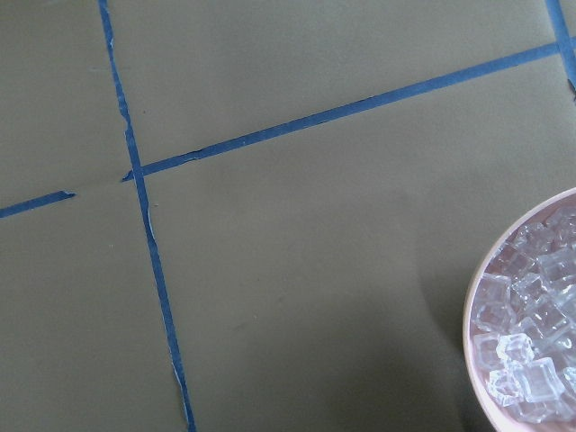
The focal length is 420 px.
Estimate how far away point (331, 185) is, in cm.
38.3
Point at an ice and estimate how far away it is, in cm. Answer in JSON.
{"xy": [515, 346], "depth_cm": 29.4}
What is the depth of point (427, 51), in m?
0.37
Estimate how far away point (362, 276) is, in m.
0.38
